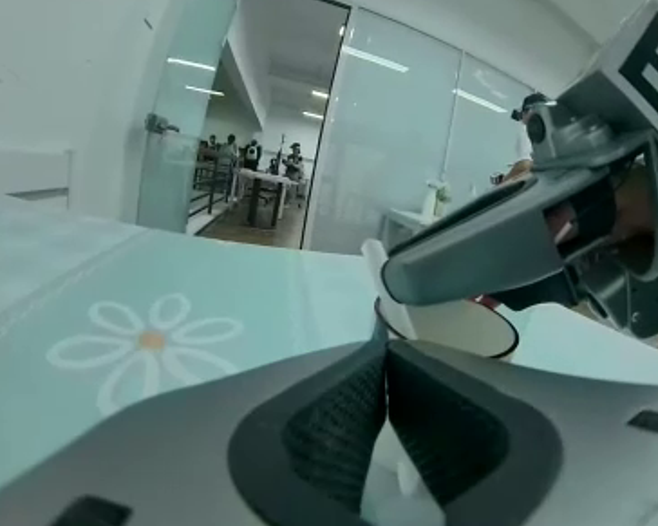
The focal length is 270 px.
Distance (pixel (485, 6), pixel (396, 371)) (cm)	322.4
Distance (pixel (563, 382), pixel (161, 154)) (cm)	151.1
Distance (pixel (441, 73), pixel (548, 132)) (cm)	244.0
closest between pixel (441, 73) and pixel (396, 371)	pixel (396, 371)
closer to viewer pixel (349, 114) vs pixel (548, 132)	pixel (548, 132)
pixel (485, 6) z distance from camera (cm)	158.6
